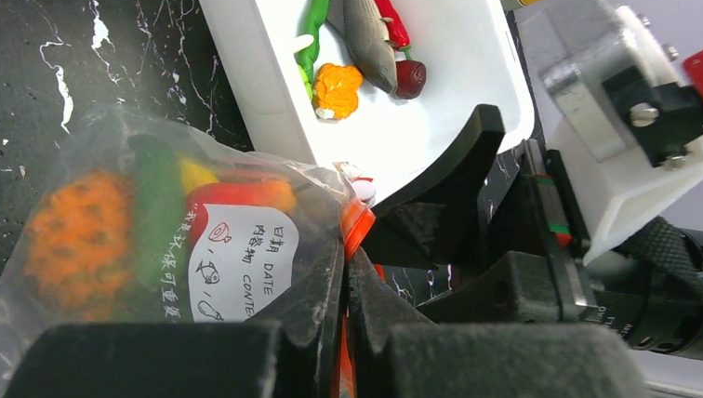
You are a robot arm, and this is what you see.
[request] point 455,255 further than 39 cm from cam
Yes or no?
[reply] no
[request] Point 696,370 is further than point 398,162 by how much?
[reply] approximately 15.0 cm
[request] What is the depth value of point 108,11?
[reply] approximately 34.9 cm
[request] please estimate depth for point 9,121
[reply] approximately 29.9 cm
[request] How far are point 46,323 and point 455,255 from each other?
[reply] approximately 26.5 cm
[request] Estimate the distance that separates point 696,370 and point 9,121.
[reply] approximately 99.0 cm
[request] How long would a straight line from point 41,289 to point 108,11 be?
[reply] approximately 24.1 cm
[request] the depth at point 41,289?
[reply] approximately 26.4 cm
